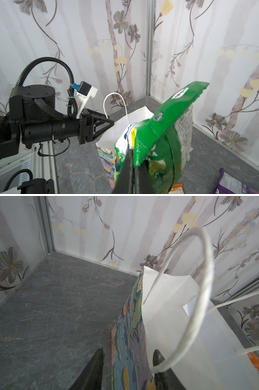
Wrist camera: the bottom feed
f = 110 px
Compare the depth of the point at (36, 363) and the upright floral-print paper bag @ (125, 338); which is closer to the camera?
The upright floral-print paper bag @ (125, 338)
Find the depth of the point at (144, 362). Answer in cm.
Approx. 9.6 centimeters
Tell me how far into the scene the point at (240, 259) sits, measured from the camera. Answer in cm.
Approx. 60.9 centimeters
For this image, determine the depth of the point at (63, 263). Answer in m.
Approx. 0.482 meters
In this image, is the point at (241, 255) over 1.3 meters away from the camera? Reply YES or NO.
NO
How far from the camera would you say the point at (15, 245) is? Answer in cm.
Approx. 35.5 centimeters
